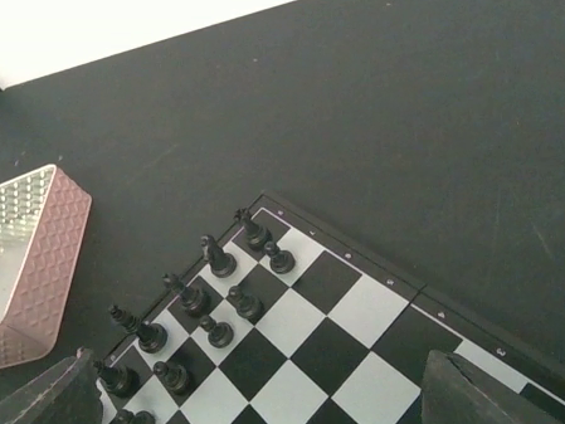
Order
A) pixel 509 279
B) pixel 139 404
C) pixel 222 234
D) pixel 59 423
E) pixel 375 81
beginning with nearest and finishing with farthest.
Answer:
pixel 59 423 → pixel 509 279 → pixel 139 404 → pixel 222 234 → pixel 375 81

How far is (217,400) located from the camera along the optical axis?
271mm

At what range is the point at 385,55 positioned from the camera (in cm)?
41.8

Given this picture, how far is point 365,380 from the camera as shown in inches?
9.68

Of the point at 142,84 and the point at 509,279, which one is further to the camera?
the point at 142,84

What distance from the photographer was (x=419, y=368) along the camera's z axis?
9.45 inches

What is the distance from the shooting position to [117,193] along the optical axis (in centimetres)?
45.7

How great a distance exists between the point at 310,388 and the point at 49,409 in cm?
19.9

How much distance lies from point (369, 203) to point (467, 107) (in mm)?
98

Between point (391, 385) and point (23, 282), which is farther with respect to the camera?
point (23, 282)

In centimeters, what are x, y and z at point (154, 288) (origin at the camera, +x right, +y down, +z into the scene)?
(-9.6, 5.7, 36.3)

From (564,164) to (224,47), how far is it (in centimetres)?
37.0

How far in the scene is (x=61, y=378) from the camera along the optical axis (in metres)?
0.078

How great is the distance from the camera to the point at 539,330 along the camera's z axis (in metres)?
0.245

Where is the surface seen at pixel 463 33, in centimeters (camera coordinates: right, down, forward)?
(14.2, -14.0, 39.5)

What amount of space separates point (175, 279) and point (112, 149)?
0.873 feet

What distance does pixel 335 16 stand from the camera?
1.591ft

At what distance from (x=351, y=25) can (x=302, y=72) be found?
0.067 metres

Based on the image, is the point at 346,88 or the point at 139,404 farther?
the point at 346,88

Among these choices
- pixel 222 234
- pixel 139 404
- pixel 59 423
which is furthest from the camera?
pixel 222 234

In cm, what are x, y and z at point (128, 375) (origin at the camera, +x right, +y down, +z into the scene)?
(-9.6, 10.2, 29.9)

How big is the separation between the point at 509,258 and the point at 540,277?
18mm

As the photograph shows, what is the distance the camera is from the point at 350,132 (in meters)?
0.379
